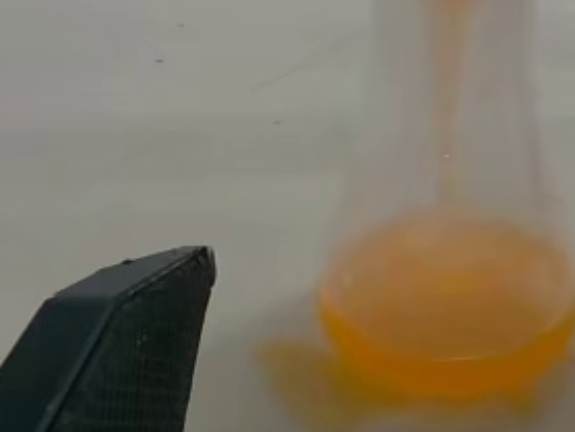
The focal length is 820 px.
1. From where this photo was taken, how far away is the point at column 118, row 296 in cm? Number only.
7.9
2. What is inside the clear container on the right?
An orange liquid
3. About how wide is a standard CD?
About 12 centimetres
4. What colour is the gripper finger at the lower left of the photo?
The gripper finger is black.
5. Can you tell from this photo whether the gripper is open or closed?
No, only one finger is visible
